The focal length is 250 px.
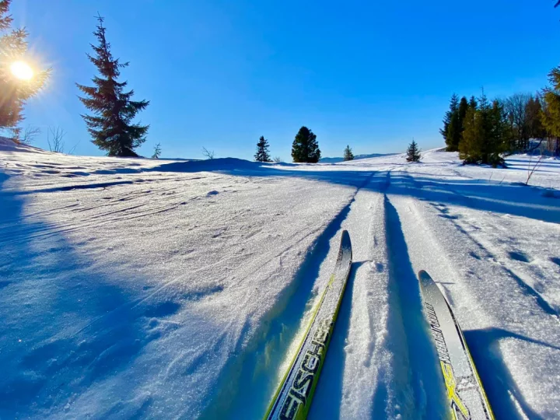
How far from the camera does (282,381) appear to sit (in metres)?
1.30

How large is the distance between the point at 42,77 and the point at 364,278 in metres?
13.0

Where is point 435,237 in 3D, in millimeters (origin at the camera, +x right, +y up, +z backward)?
(1859, -334, -3278)

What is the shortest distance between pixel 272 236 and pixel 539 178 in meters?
8.53

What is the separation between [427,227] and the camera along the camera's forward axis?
3.63m

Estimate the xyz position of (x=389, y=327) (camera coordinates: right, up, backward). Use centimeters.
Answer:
(68, -75, -168)

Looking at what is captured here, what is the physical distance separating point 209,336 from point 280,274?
886mm

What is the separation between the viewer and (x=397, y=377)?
1375 mm

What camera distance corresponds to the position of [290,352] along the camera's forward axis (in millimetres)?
1516

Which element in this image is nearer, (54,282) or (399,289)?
(54,282)

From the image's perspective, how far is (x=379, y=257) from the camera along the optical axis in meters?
2.68

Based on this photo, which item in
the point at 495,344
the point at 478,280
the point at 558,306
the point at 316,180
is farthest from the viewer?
the point at 316,180

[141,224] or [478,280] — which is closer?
[478,280]

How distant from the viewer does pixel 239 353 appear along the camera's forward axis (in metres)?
1.41

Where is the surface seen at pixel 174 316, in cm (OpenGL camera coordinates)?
(-70, -70, -160)

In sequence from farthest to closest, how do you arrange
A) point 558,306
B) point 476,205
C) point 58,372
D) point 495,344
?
point 476,205
point 558,306
point 495,344
point 58,372

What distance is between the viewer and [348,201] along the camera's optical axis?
5.07 meters

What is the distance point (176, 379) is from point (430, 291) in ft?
6.37

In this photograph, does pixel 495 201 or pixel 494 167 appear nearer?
pixel 495 201

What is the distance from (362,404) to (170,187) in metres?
5.13

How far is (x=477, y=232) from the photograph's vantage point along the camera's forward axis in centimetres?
341

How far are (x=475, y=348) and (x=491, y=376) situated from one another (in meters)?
0.19

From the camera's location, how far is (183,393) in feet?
3.75
